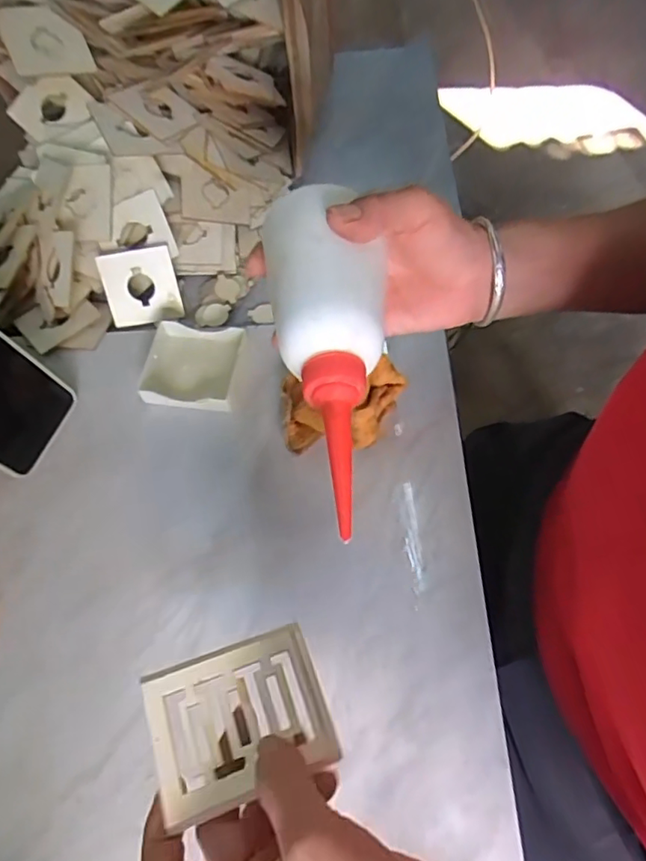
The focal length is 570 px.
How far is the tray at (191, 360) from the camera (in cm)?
46.5
